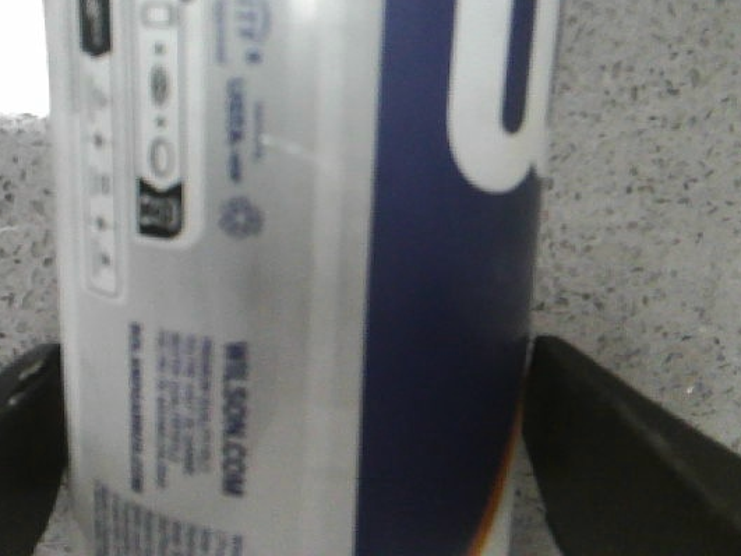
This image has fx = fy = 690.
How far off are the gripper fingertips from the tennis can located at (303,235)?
~0.053 metres.
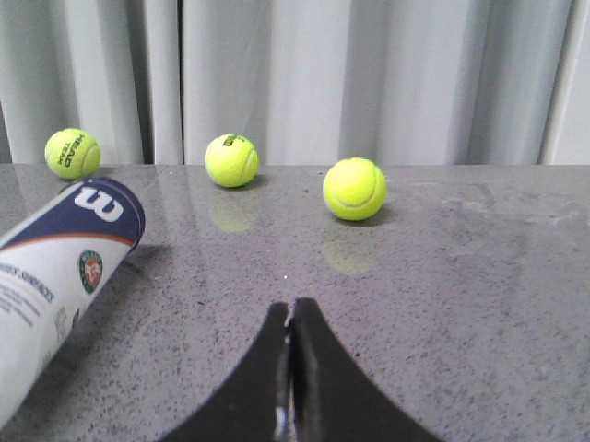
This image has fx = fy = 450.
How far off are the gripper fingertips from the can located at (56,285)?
~0.219 metres.
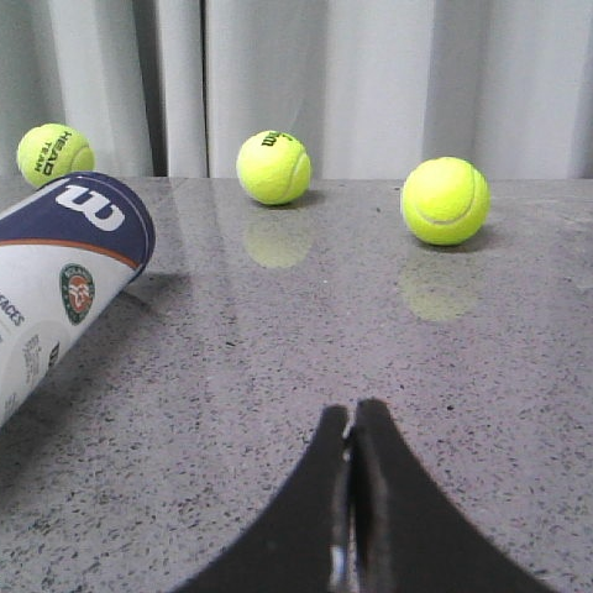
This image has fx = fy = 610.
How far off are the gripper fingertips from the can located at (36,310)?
~0.208 metres.
